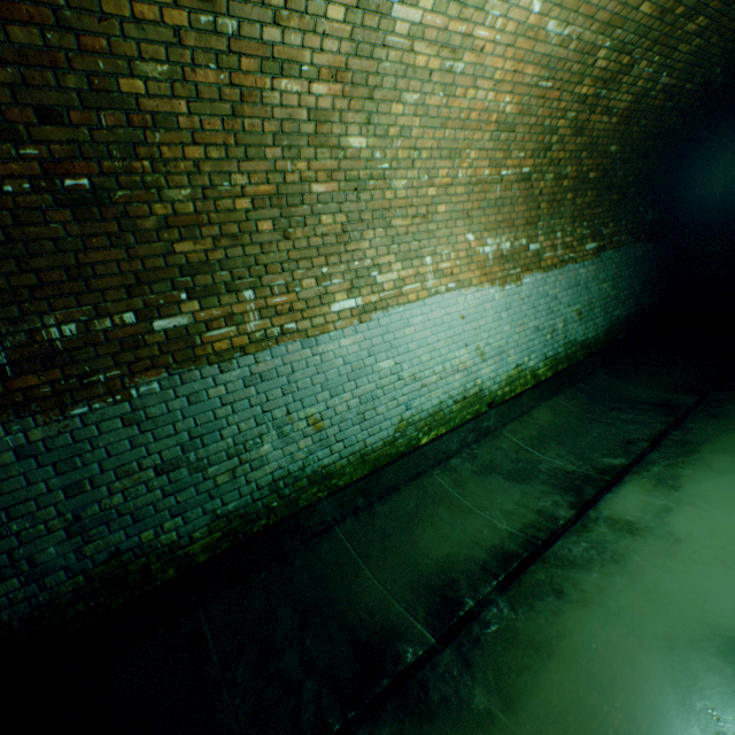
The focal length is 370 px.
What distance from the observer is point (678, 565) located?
2.73 m

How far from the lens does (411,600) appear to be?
9.41 ft

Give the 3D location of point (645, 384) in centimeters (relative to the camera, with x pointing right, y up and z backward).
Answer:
(438, -26, -579)

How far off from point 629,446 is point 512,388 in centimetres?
151

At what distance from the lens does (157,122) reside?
252cm

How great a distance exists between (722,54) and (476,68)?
5.02 metres

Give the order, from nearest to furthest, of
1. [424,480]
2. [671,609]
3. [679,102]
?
[671,609], [424,480], [679,102]

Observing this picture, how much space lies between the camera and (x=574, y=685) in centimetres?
214

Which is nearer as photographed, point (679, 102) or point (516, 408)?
point (516, 408)

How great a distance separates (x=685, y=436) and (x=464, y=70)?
4761 millimetres

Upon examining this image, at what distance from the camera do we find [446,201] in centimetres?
436

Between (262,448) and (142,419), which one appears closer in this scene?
(142,419)

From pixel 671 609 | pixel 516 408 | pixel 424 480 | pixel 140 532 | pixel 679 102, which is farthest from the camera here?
pixel 679 102

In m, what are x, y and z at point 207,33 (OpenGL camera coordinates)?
(-1.03, 2.15, -2.37)

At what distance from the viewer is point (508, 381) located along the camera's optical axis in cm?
521

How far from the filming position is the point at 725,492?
3348mm

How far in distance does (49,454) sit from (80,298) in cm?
112

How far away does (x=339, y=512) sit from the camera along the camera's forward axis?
3664 millimetres

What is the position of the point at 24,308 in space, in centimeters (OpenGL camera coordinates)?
(-230, 40, -246)

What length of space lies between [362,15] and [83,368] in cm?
332

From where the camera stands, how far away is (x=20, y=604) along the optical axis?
2500 mm

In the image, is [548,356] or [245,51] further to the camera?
[548,356]

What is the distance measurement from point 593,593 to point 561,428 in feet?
8.15
